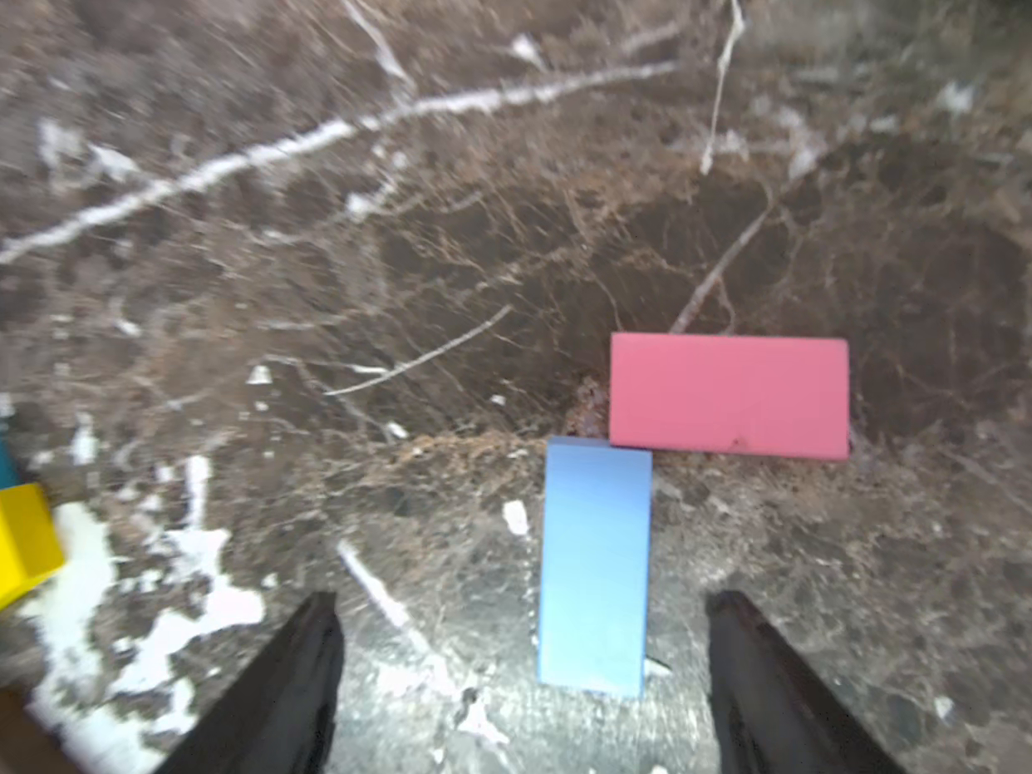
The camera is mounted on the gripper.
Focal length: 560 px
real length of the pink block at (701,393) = 61 mm
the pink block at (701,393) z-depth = 150 mm
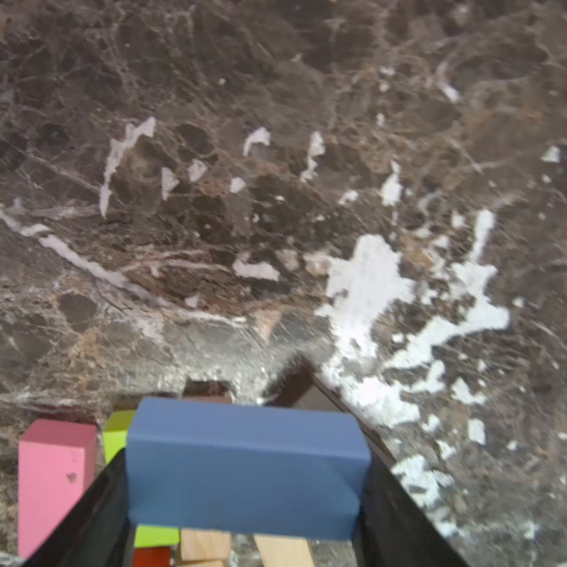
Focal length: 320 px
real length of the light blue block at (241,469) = 62 mm
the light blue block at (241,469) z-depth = 80 mm
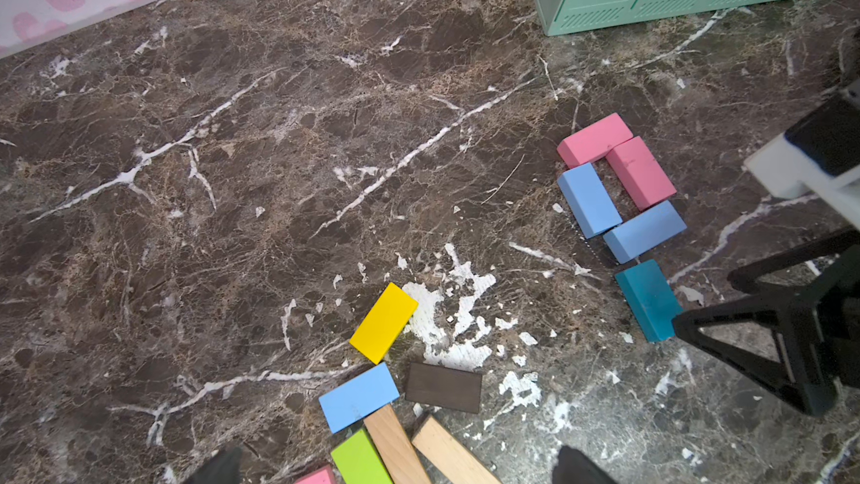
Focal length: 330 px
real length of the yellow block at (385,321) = 59 mm
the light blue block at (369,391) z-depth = 267 mm
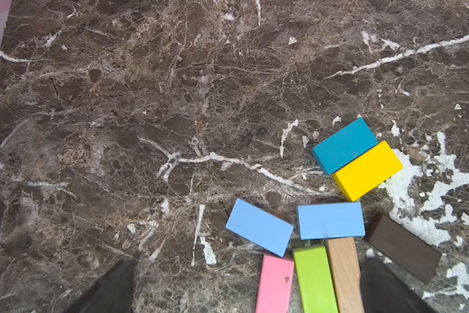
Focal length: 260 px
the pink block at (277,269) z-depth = 240 mm
